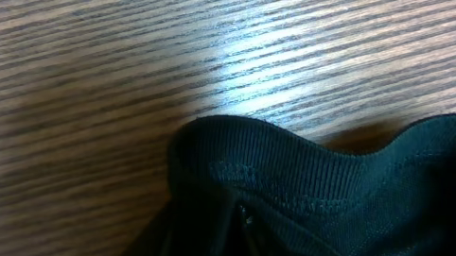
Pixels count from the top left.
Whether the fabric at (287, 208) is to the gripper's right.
yes
